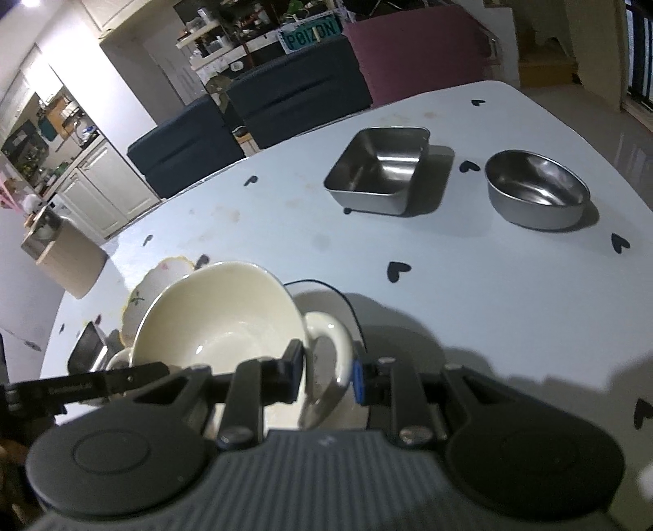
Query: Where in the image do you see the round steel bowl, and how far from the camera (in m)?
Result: (537, 188), 0.270 m
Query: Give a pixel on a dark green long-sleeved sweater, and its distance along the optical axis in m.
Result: Not visible
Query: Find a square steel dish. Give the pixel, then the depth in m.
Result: (380, 170), 0.391 m
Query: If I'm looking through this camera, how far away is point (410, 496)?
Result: 0.040 m
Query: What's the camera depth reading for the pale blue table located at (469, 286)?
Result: 0.258 m
